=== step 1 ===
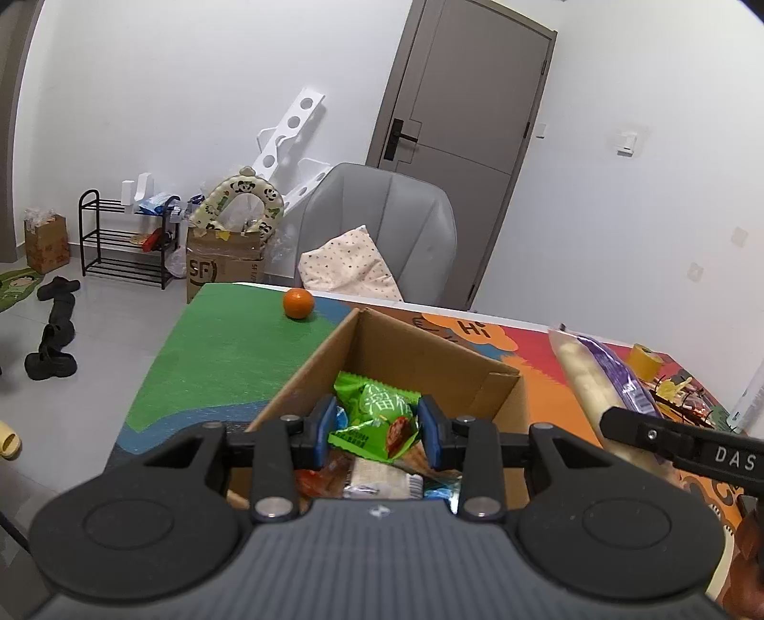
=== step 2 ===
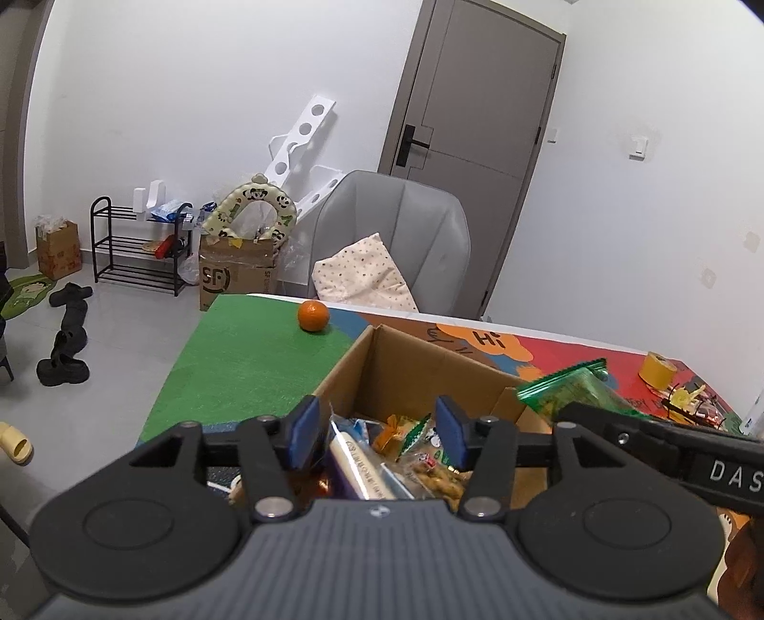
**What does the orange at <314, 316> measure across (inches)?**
About 1.7 inches, judging by the image.

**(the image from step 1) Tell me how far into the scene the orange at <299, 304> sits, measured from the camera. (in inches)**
Around 17.8 inches.

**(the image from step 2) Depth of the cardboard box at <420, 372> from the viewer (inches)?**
I'd say 11.9 inches.

